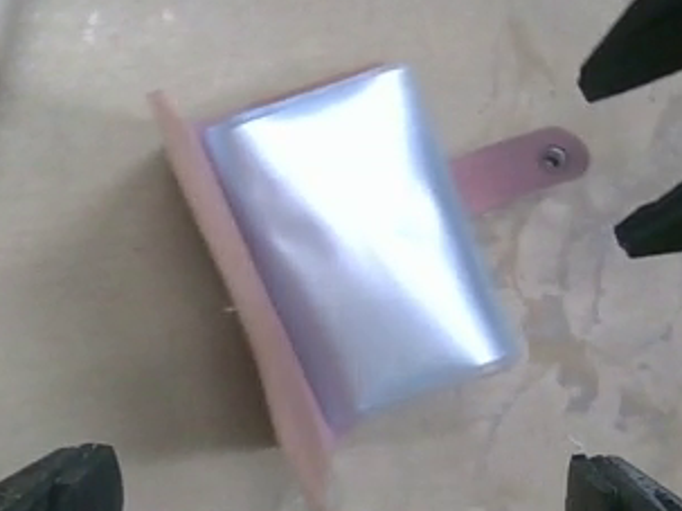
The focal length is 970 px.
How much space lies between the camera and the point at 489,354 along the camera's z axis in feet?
0.953

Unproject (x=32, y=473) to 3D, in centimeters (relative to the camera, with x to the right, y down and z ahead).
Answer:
(-4.0, 2.8, 12.6)

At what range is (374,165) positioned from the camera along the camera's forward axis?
289mm

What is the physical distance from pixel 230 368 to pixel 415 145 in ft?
0.285

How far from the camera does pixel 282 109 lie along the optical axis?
0.934 feet

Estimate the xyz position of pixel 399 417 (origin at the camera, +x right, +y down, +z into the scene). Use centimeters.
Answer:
(1.9, 5.3, 31.7)

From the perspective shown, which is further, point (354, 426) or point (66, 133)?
point (354, 426)

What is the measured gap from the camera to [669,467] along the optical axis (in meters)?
0.385

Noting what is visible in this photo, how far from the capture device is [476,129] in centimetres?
36.0

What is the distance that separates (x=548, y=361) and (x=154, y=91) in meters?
0.172

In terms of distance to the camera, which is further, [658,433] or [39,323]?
[658,433]

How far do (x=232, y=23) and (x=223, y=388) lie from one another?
0.374 feet

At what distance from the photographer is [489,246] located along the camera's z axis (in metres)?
0.353

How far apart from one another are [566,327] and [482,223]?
0.054 m

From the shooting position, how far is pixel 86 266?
269mm

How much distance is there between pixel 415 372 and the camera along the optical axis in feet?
0.930

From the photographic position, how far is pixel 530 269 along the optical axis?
1.186 ft

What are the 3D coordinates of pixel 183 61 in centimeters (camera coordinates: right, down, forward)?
(-4.7, -5.8, 29.8)

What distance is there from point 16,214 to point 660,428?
262 mm

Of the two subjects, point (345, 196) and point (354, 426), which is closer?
point (345, 196)

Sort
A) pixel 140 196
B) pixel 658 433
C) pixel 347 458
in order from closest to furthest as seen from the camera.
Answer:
pixel 140 196, pixel 347 458, pixel 658 433

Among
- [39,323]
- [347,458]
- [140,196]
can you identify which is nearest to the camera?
[39,323]
